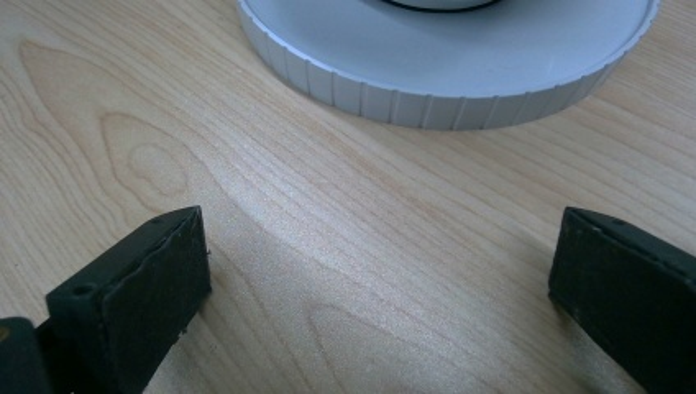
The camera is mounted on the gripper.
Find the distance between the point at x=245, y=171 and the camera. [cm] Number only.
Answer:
11
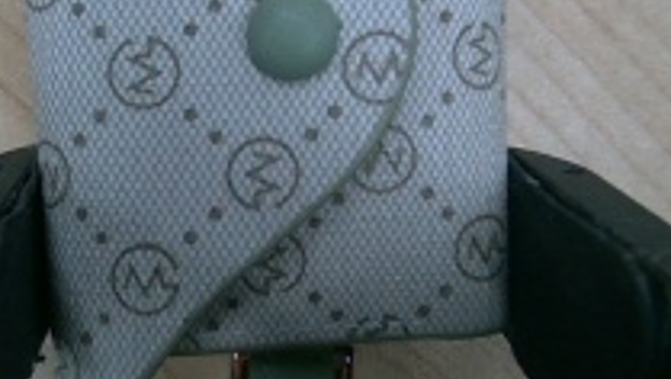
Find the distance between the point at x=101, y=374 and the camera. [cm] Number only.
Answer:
8
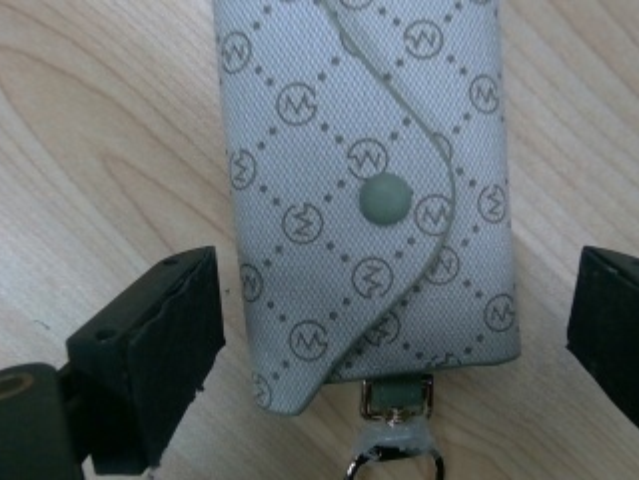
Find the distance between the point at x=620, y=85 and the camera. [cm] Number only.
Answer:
11
